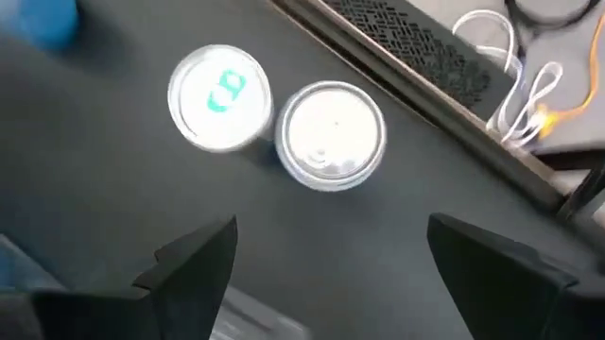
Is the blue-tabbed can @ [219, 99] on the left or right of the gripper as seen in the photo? Easy: left.
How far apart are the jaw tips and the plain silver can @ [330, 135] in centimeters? The fingertips are 7.1 centimetres from the plain silver can @ [330, 135].
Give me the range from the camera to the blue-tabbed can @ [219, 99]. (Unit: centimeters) I'd say 16.1 centimetres.
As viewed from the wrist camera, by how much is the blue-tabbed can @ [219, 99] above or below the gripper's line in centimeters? The blue-tabbed can @ [219, 99] is 3.5 centimetres up.
